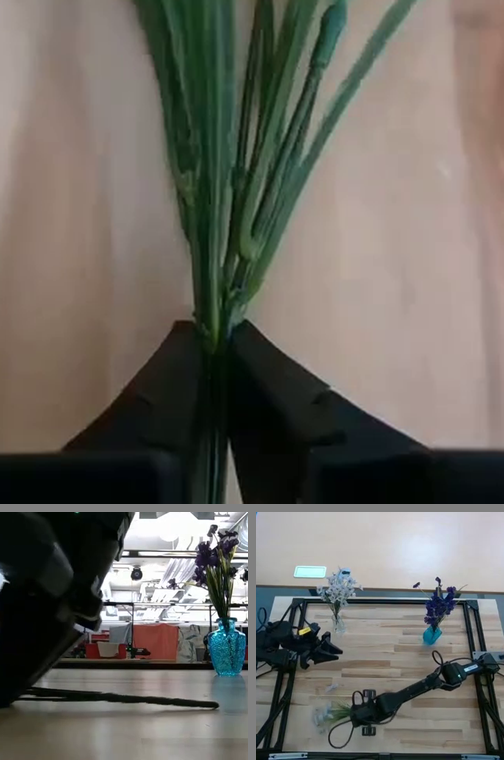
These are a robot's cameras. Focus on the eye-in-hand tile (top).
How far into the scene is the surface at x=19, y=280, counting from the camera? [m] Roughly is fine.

The range from the camera to the surface at x=19, y=280 is 0.09 meters.

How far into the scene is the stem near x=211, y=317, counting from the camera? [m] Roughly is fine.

The range from the camera to the stem near x=211, y=317 is 0.09 meters.

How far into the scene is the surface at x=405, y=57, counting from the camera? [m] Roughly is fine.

The range from the camera to the surface at x=405, y=57 is 0.10 meters.

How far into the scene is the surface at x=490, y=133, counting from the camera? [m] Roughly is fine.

The range from the camera to the surface at x=490, y=133 is 0.11 meters.

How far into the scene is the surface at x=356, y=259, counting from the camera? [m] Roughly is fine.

The range from the camera to the surface at x=356, y=259 is 0.10 meters.

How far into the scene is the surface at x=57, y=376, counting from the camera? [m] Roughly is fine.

The range from the camera to the surface at x=57, y=376 is 0.09 meters.

